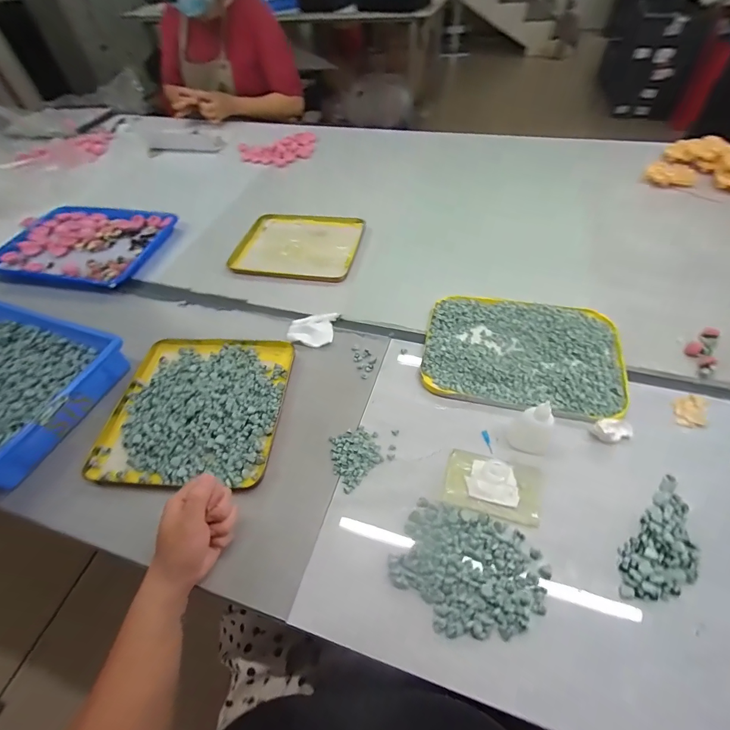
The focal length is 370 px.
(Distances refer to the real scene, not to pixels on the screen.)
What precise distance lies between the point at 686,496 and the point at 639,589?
0.413ft

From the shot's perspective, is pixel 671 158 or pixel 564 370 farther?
pixel 671 158

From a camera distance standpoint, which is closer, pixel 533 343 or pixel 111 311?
pixel 533 343

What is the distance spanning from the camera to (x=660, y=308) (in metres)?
0.629

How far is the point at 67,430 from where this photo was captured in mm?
537

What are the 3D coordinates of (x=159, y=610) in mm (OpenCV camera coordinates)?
(-198, 237, 358)

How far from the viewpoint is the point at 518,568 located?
0.378m

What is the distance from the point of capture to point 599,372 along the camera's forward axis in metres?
0.517

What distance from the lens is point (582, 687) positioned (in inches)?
13.44

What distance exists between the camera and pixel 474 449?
0.474 metres

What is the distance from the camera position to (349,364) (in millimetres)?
572

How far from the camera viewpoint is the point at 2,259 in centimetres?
82.2

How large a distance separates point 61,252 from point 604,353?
3.629 feet

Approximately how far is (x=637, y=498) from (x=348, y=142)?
940 millimetres

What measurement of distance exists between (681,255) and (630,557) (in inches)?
23.31

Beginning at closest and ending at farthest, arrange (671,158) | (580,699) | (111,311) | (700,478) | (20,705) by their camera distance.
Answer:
(580,699) < (700,478) < (111,311) < (671,158) < (20,705)

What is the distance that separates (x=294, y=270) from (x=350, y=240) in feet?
0.458

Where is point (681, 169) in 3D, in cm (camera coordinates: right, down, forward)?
(69.6, -43.0, 81.6)

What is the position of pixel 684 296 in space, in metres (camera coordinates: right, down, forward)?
(0.546, -0.117, 0.632)

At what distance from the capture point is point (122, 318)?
788 millimetres

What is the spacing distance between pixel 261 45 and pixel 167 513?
4.624ft

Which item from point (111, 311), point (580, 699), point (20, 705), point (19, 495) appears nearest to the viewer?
point (580, 699)

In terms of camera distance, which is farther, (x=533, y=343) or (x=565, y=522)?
(x=533, y=343)
